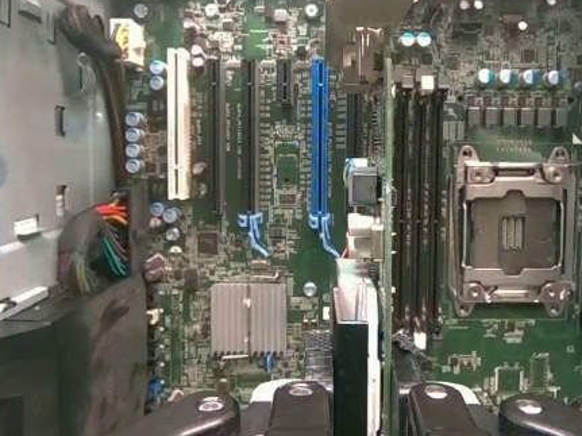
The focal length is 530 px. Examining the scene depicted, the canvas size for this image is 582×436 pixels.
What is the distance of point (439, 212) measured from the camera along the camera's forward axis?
0.310 meters

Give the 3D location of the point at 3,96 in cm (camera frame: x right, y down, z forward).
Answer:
(-11.5, -4.9, 21.8)

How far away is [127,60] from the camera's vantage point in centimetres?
29.5

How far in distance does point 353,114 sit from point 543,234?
135 millimetres

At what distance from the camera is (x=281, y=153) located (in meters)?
0.316

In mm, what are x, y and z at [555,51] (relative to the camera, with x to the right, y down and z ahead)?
(156, -98, 296)

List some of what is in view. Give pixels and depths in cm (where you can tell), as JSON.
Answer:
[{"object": "open processor socket", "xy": [511, 234], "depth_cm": 30.9}, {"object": "gpu", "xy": [358, 355]}, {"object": "motherboard", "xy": [242, 246], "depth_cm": 32.4}, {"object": "finned heatsink", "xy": [247, 317], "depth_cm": 32.4}]

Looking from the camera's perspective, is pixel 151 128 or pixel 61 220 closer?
pixel 61 220

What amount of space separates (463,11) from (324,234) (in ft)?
0.502

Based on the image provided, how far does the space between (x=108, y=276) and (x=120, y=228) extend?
2.6 cm

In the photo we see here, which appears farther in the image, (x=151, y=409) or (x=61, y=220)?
(x=151, y=409)

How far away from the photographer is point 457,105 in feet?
0.998

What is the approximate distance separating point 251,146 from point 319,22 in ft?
0.272

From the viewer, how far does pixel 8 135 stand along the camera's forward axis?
22.3cm

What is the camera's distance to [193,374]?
336 mm

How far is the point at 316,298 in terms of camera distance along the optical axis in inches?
12.80

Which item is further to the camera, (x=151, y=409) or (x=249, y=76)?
(x=151, y=409)

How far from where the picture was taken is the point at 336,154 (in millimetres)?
311
